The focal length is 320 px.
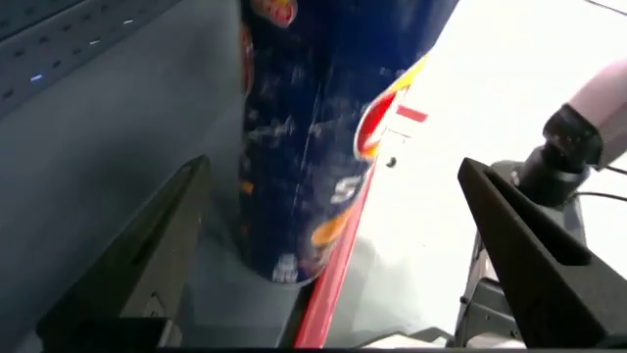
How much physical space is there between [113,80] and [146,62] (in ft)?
0.14

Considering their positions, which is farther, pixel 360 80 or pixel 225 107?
pixel 225 107

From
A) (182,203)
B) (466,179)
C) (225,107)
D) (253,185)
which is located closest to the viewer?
(182,203)

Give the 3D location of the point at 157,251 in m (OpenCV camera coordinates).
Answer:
(-0.039, 0.017, 0.080)

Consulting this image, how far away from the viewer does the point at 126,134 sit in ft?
0.90

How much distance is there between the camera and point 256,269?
0.712 ft

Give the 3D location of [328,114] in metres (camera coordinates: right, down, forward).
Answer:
(0.005, -0.024, 0.113)

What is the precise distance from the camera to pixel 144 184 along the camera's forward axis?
9.83 inches

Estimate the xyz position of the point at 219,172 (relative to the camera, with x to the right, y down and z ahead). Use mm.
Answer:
(-77, -9, 266)

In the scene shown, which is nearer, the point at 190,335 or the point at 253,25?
the point at 253,25

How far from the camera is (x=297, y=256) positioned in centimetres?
19.2

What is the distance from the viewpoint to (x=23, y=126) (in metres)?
0.26

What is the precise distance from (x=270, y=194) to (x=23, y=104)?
270 mm

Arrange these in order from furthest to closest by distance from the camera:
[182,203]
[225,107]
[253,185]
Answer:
[225,107]
[253,185]
[182,203]

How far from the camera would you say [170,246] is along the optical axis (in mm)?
89

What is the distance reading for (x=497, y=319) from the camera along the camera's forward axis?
422 mm

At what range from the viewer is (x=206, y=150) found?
0.28 meters

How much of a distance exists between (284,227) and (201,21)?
354mm

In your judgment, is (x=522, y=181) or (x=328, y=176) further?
(x=522, y=181)

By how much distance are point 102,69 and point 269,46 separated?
11.91 inches

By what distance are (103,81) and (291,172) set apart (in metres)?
0.28

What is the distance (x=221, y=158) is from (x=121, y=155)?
0.08 meters

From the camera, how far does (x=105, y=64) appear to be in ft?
1.07
